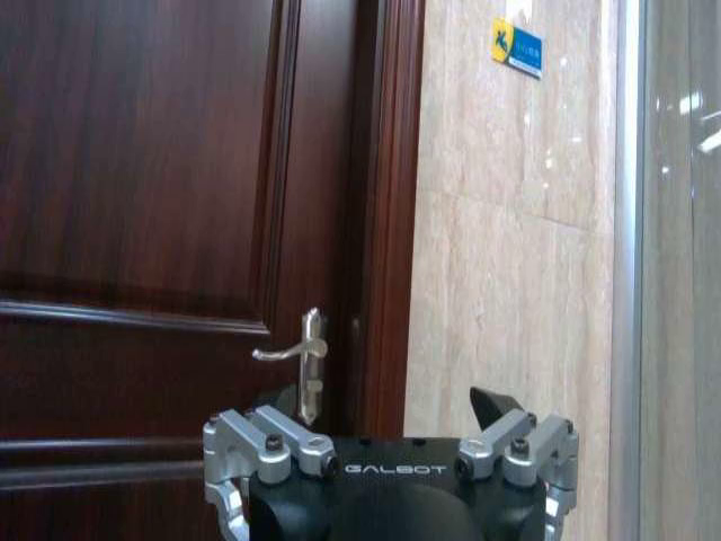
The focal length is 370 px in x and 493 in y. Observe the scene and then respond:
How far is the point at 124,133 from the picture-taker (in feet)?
1.76

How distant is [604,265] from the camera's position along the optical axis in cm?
75.6

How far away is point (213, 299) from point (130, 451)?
0.637 ft

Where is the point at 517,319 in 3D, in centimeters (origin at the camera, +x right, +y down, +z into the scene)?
(27.3, 6.7, 66.1)

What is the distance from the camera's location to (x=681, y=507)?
797mm

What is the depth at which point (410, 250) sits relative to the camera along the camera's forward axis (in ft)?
1.85

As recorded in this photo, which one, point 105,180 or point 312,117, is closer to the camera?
point 105,180

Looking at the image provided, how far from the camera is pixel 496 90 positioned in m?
0.67

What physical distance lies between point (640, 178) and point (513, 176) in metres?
0.31

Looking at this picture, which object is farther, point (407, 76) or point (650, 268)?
point (650, 268)

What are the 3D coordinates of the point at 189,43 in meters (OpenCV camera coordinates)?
(-0.278, -0.267, 0.574)

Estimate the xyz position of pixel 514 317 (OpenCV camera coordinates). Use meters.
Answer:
(0.266, 0.063, 0.658)

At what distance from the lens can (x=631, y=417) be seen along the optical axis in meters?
0.72

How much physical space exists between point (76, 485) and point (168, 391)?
139 mm

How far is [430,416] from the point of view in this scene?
0.58m

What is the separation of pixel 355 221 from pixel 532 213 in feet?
1.11

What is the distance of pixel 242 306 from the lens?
0.58 metres

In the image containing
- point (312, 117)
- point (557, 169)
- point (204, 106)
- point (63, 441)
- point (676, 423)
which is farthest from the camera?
point (676, 423)

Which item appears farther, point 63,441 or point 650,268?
point 650,268

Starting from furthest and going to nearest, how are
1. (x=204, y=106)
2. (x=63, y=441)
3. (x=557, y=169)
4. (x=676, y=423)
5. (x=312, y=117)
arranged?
(x=676, y=423) > (x=557, y=169) > (x=312, y=117) > (x=204, y=106) > (x=63, y=441)

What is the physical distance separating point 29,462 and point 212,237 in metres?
0.32

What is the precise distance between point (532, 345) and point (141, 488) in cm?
65.8

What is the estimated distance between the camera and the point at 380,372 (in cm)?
53.9
